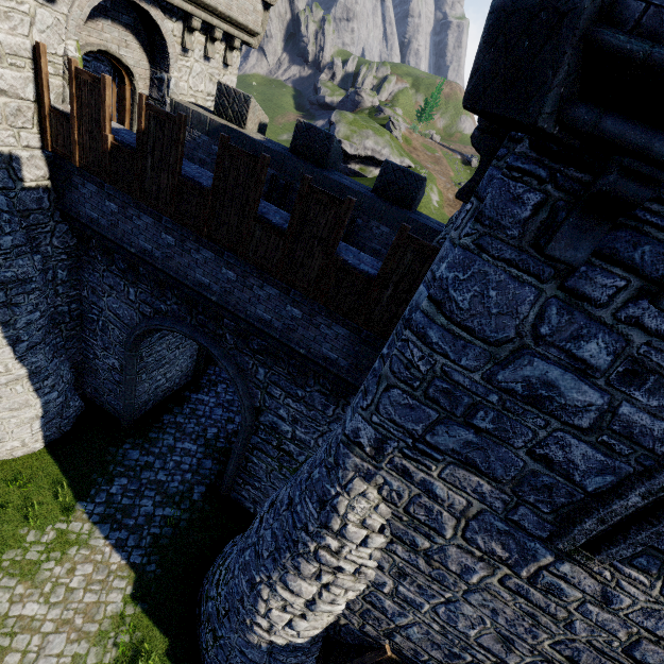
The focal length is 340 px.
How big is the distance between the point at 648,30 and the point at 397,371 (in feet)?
11.3

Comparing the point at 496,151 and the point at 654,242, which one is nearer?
the point at 654,242

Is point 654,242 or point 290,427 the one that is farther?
point 290,427

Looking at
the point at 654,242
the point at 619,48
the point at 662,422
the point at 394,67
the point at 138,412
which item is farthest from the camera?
the point at 394,67

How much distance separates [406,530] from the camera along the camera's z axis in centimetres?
544

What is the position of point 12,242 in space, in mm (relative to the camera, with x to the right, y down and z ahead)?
(-8403, -2350, 8867)

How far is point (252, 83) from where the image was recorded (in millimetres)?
77112

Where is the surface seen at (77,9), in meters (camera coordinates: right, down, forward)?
(-5.84, -7.40, 7.69)

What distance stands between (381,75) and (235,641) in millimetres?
92180

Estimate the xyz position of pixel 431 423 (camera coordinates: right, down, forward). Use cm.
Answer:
(129, 118, 442)

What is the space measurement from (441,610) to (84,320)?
13571 millimetres

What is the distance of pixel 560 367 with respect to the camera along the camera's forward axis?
11.6 feet

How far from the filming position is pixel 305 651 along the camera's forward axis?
7939mm

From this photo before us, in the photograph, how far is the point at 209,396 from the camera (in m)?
16.8

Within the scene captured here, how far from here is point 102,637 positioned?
365 inches

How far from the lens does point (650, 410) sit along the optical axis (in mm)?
3382

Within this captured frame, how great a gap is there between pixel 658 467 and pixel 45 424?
16.2 metres

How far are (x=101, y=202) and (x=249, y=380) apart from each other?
6.18m

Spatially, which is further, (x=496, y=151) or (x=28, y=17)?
(x=28, y=17)

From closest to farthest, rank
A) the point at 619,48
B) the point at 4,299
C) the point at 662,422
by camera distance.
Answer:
the point at 619,48, the point at 662,422, the point at 4,299

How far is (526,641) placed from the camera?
5433mm

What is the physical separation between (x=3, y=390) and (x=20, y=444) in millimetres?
2516

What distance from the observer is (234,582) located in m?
7.96
